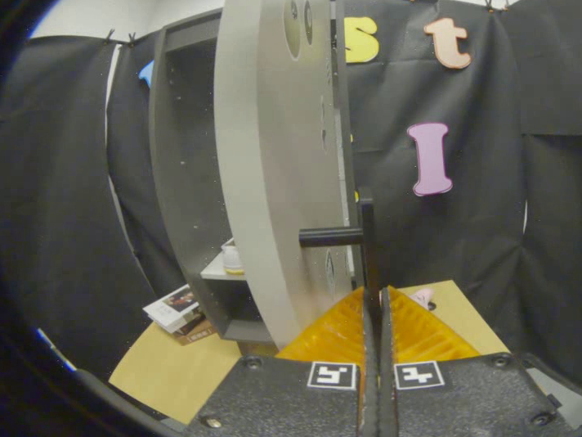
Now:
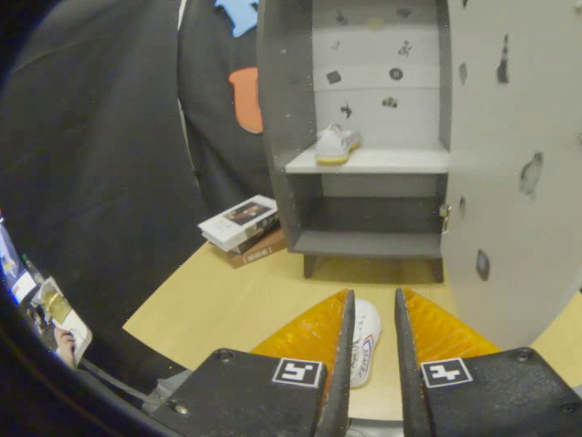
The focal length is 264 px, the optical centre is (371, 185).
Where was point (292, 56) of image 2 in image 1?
[193, 155]
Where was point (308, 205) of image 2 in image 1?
[232, 301]
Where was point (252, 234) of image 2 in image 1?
[191, 319]
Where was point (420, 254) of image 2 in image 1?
hidden
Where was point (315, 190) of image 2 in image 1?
[236, 289]
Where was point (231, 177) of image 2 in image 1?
[170, 261]
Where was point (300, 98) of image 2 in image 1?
[205, 201]
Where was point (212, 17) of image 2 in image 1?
[137, 91]
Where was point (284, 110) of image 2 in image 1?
[189, 219]
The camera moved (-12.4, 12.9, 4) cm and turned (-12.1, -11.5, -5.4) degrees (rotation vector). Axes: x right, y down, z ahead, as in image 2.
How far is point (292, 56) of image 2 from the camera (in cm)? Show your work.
In image 1: (193, 155)
Lens distortion: too large to triangulate
Depth by eye: about 53.0 cm
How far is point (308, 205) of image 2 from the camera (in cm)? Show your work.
In image 1: (232, 301)
Lens distortion: too large to triangulate
Depth by eye: about 68.5 cm
